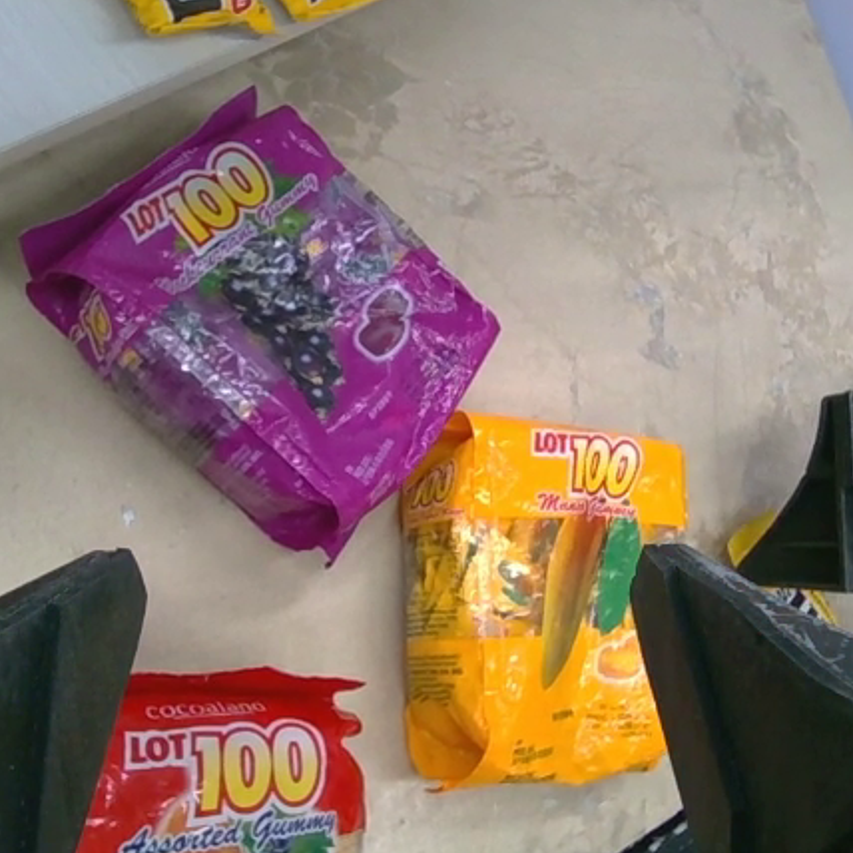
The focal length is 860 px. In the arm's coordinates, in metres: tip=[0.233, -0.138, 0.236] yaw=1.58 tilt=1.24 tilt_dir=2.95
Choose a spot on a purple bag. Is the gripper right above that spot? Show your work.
Purple bag: at (256, 301)
Going straight down, the gripper lands at: (115, 658)
Error right in the image ≈ 0.028 m
Error up in the image ≈ 0.140 m
Image right, in the arm's axes = (cos(yaw), sin(yaw)) = (cos(1.58), sin(1.58)) = (-0.009, 1.000)
Image up, in the arm's axes = (-sin(yaw), cos(yaw)) = (-1.000, -0.009)
Move = error right * image right + error up * image up = 0.028 * (-0.009, 1.000) + 0.140 * (-1.000, -0.009) = (-0.140, 0.027) m
New position = tip + move = (0.233, -0.138) + (-0.140, 0.027) = (0.093, -0.111) m
Distance to move = sqrt((-0.140)^2 + 0.027^2) = 0.143 m
Lined up (within 0.02 m)? 0.143 >= 0.02, so no
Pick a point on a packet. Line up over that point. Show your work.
Packet: at (537, 503)
Going straight down, the gripper lands at: (115, 658)
Error right in the image ≈ 0.156 m
Error up in the image ≈ 0.069 m
Image right, in the arm's axes = (cos(yaw), sin(yaw)) = (cos(1.58), sin(1.58)) = (-0.009, 1.000)
Image up, in the arm's axes = (-sin(yaw), cos(yaw)) = (-1.000, -0.009)
Move = error right * image right + error up * image up = 0.156 * (-0.009, 1.000) + 0.069 * (-1.000, -0.009) = (-0.070, 0.155) m
New position = tip + move = (0.233, -0.138) + (-0.070, 0.155) = (0.163, 0.017) m
Distance to move = sqrt((-0.070)^2 + 0.155^2) = 0.170 m
Lined up before moving (within 0.02 m)? 0.170 >= 0.02, so no
